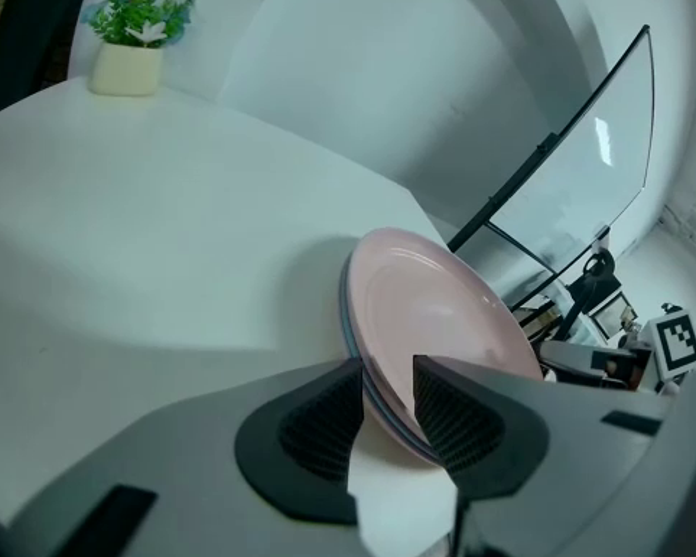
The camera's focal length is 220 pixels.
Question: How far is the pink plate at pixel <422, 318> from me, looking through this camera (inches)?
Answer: 8.4

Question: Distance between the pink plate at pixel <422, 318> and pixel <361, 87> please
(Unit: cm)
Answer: 62.7

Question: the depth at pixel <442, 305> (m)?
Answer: 0.232

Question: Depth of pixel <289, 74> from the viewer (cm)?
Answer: 42.2

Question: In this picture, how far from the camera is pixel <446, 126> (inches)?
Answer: 22.7

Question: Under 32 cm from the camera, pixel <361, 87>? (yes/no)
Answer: no

